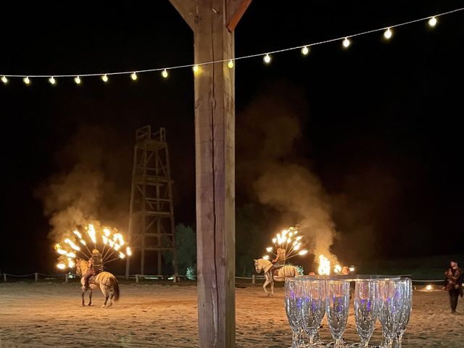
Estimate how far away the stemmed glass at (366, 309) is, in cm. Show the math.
Endpoints: (366, 279), (365, 347)
True size ≈ 31.3 cm
Size in pixels = sqrt((366 - 365)^2 + (347 - 279)^2) = 68 px
Focal length ≈ 550 px
Distance = focal length * true size / size in pixels = 550 * 31.3 / 68 = 253.2 cm
